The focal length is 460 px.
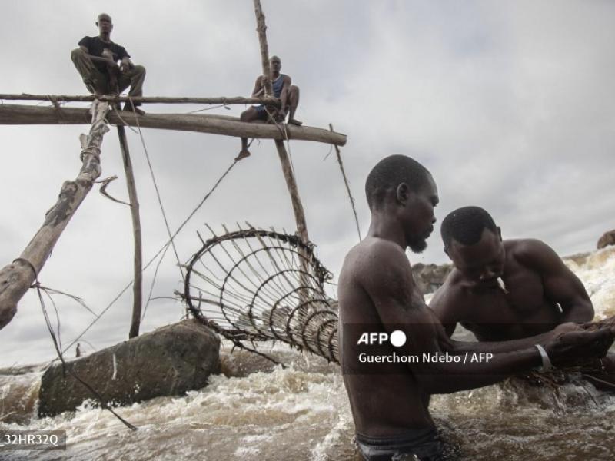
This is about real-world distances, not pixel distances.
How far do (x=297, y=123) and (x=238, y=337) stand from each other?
3.73m

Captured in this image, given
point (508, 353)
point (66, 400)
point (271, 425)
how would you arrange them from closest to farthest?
point (508, 353) < point (271, 425) < point (66, 400)

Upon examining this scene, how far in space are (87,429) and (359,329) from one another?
3384mm

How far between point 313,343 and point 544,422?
210 cm

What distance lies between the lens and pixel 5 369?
758cm

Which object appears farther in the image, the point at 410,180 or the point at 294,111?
the point at 294,111

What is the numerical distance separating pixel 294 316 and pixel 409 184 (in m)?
2.62

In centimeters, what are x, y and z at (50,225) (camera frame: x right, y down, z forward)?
(-182, -4, 329)

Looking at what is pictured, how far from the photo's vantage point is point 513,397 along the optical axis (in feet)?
9.78

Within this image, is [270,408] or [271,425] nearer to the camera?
[271,425]

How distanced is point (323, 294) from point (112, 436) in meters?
2.24

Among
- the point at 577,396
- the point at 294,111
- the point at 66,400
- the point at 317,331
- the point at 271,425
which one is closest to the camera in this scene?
the point at 577,396

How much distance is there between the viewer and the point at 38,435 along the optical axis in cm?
411

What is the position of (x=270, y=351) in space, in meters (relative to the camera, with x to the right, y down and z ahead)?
(-0.52, 1.69, 6.49)

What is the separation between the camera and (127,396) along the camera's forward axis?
198 inches

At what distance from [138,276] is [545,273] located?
18.4 feet

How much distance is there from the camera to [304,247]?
5160 millimetres

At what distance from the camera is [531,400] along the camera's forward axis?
2.85 m

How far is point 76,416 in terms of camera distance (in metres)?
4.91

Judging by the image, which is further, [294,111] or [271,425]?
[294,111]

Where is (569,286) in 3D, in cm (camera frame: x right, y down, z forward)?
(158, 34, 280)

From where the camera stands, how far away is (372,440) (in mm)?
1773

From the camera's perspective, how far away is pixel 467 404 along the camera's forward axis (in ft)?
10.6
